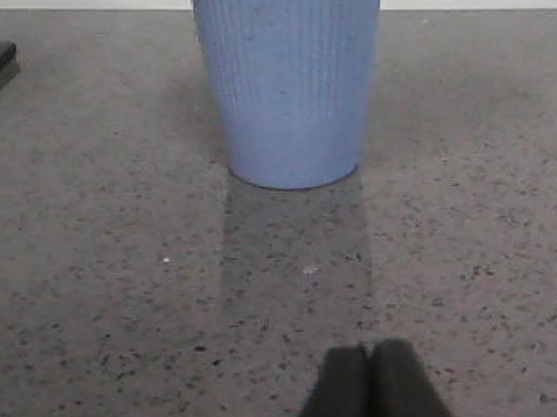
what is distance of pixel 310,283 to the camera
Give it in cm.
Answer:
Somewhere near 26.5 centimetres.
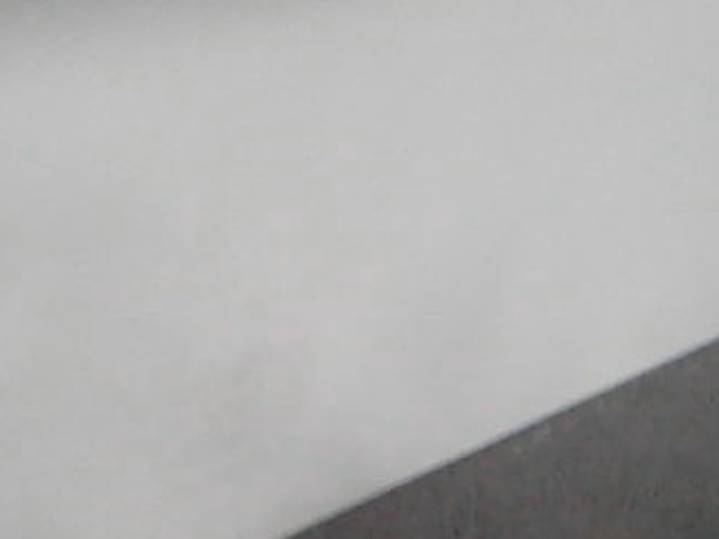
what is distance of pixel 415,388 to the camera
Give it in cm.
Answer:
Somewhere near 47.6 centimetres.
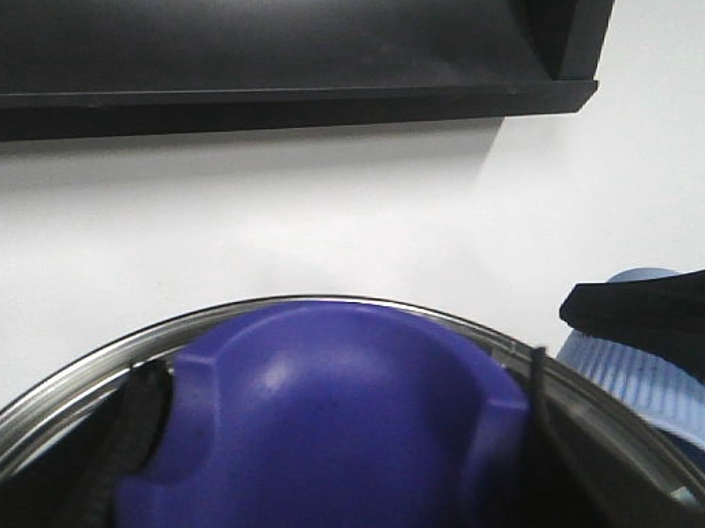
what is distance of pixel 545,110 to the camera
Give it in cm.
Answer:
Somewhere near 43.6 centimetres.
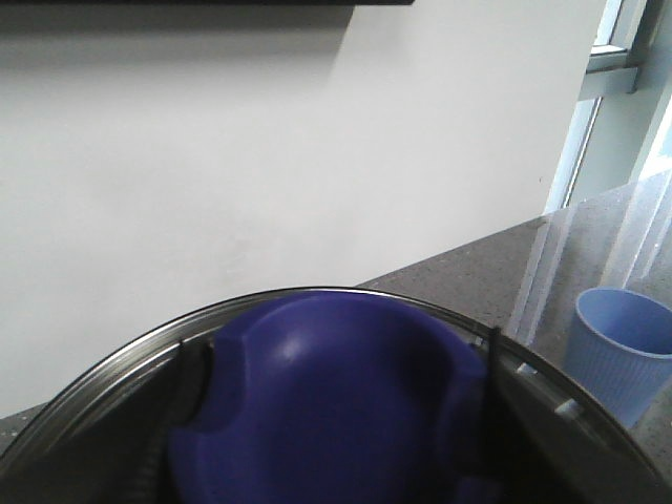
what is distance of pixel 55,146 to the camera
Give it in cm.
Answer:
Somewhere near 32.0 centimetres.
